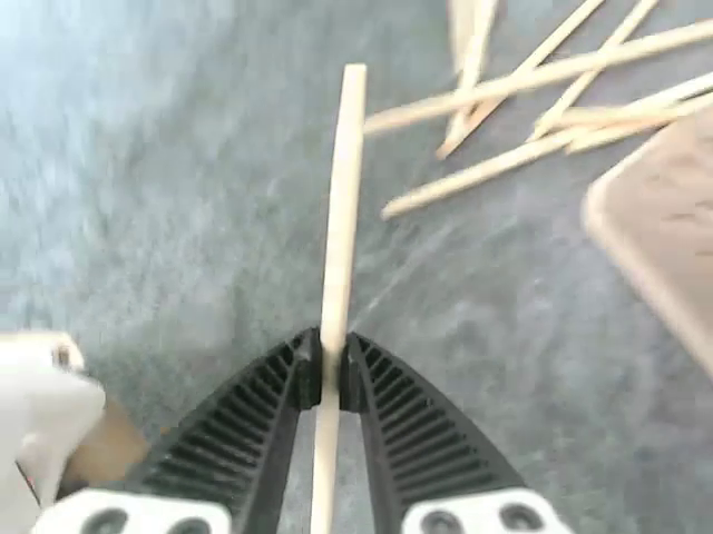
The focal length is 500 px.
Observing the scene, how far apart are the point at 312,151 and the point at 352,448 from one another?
131 millimetres

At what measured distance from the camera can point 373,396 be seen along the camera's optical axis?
10.8 cm

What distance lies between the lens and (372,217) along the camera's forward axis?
222 mm

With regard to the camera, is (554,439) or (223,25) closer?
(554,439)

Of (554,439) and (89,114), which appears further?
(89,114)

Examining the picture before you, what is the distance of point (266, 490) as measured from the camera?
0.284 feet

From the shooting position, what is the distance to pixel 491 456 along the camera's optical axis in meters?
0.090

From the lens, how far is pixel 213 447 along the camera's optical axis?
0.297ft

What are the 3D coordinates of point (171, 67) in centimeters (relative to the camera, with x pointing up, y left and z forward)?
(9.5, 9.4, 24.0)

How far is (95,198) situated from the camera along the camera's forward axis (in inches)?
9.10

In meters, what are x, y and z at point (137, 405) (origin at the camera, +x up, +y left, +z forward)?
(-0.058, 0.097, 0.213)

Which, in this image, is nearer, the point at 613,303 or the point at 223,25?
the point at 613,303

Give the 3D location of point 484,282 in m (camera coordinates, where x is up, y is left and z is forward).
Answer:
(-0.006, -0.050, 0.215)

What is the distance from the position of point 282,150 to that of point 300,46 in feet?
0.170

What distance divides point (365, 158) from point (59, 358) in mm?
159

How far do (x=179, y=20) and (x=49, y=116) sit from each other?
77mm

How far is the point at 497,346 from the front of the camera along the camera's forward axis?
0.689 feet

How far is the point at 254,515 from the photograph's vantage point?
7.9cm

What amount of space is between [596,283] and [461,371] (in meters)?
0.068

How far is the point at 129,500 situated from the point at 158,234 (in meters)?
0.171

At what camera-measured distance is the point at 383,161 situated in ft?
0.742
